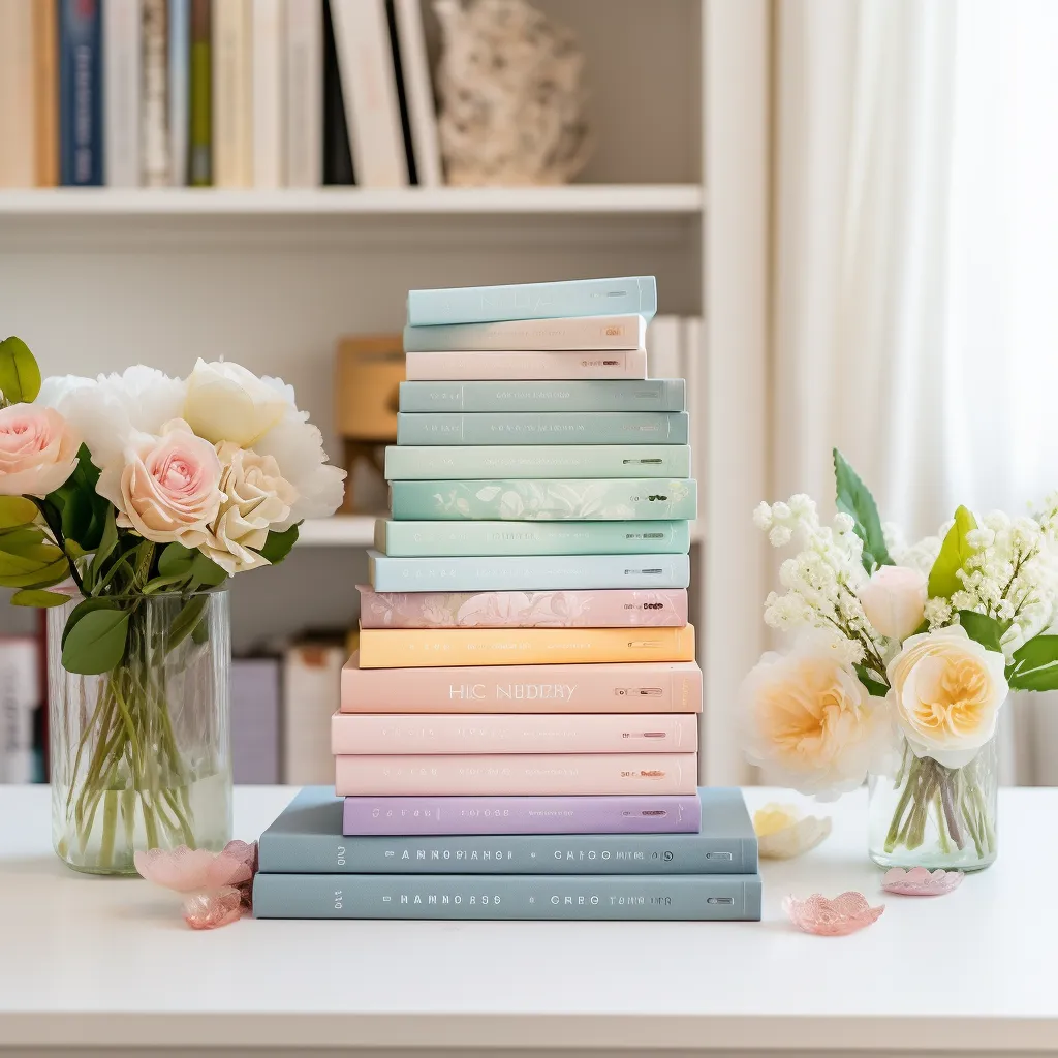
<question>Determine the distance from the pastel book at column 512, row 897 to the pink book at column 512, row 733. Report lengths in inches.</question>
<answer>3.7 in</answer>
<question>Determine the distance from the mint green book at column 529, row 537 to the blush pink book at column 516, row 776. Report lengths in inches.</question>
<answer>5.5 in</answer>
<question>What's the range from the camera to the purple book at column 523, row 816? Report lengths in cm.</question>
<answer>110.1 cm</answer>
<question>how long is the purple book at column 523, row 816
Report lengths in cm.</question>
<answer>20.4 cm</answer>
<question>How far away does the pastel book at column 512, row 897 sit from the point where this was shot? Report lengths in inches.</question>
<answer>42.8 in</answer>
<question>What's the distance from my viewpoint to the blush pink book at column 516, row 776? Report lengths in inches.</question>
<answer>43.6 in</answer>
